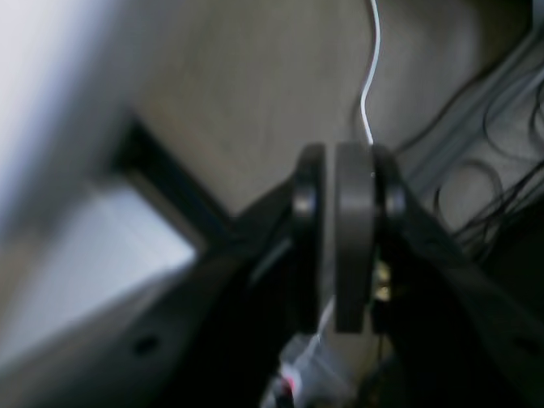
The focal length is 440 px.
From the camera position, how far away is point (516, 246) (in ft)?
1.920

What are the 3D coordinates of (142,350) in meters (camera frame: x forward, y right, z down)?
(0.064, -0.017, 0.020)

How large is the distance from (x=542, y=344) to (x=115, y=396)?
5.7 centimetres

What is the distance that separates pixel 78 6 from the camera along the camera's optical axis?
6.7 centimetres

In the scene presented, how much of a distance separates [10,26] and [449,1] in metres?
0.698

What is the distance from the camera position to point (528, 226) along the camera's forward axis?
0.593 m

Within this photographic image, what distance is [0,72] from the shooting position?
0.244 ft

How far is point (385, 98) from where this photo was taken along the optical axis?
692mm

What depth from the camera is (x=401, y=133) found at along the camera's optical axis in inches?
28.08

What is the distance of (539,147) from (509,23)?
0.678ft

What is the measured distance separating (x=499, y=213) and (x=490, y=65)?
0.246 m

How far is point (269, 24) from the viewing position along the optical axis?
662mm

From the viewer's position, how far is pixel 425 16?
0.643 meters

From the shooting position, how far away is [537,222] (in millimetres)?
582

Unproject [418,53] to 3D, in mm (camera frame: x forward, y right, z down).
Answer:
(664, 231, -238)

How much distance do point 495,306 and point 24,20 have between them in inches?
3.27

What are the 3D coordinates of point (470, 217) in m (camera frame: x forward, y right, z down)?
(0.748, 0.358, 0.024)
